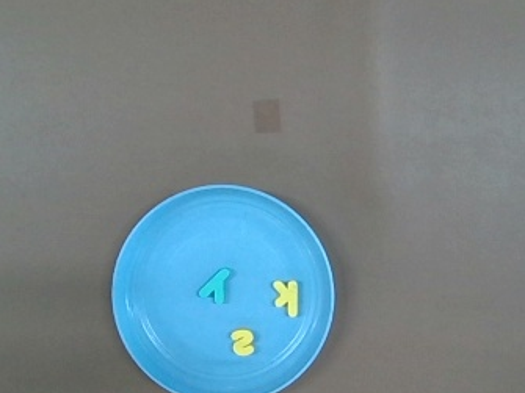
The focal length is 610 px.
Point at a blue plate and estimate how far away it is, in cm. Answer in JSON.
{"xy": [143, 318], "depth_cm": 55.7}
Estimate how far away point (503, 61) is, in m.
0.547
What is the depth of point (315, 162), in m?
0.556
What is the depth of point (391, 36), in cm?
54.7
